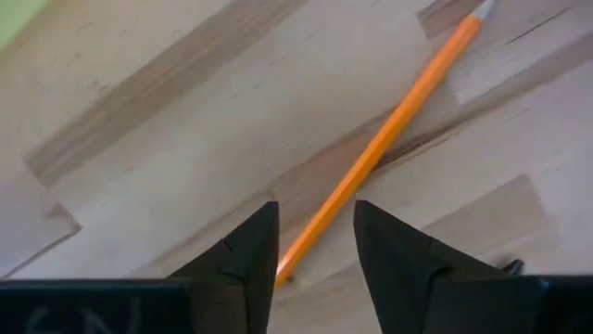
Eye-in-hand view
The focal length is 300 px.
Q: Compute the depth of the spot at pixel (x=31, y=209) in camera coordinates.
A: About 15.3 centimeters
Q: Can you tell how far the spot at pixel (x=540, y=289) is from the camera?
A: About 3.8 centimeters
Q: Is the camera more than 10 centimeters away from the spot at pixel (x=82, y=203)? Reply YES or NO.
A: YES
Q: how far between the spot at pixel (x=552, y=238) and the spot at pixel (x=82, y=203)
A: About 23.3 centimeters
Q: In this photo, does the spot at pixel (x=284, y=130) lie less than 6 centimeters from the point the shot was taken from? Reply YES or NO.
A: NO
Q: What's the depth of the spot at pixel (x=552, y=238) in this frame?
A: About 14.4 centimeters
